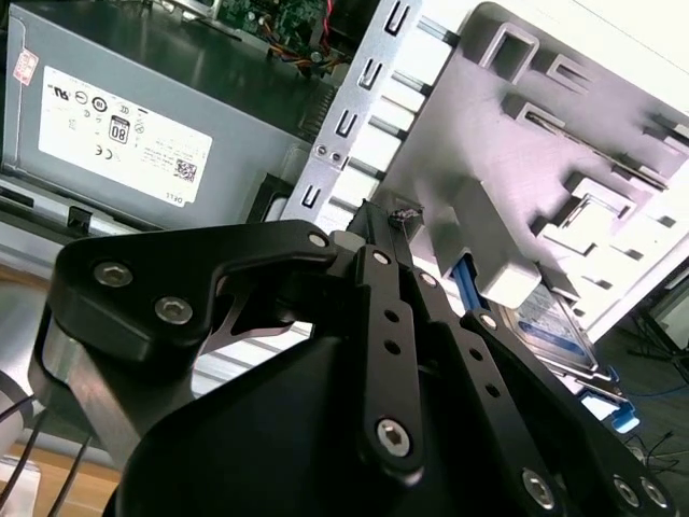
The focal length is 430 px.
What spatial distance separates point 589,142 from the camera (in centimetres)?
34.5

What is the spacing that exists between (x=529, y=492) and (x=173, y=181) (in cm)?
20.1

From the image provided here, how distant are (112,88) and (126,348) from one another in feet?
0.545

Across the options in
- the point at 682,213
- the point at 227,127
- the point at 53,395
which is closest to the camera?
the point at 53,395

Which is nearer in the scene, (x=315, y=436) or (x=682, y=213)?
(x=315, y=436)

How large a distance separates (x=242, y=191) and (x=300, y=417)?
0.533ft

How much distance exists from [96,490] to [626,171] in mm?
1053

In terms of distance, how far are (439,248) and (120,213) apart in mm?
273

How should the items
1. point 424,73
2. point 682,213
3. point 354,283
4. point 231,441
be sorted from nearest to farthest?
point 231,441
point 354,283
point 424,73
point 682,213

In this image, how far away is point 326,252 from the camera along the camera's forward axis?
0.369 feet

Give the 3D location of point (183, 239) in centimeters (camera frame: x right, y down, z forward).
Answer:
(-3.4, -0.4, 9.1)

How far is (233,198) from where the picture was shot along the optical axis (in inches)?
8.52

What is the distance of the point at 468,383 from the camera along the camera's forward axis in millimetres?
84

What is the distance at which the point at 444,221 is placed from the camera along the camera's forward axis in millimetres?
388

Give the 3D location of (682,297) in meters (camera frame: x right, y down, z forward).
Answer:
(1.038, 0.128, 1.291)

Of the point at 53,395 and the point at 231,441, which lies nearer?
the point at 231,441

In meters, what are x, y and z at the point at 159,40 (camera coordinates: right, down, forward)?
(-0.097, -0.114, 0.223)

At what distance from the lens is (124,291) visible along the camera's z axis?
0.073m

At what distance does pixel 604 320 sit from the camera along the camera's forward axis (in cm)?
45.0

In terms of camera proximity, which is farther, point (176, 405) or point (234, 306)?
point (234, 306)

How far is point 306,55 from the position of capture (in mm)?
307

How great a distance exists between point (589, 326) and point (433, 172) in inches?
10.10

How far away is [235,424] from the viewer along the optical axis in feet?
0.205
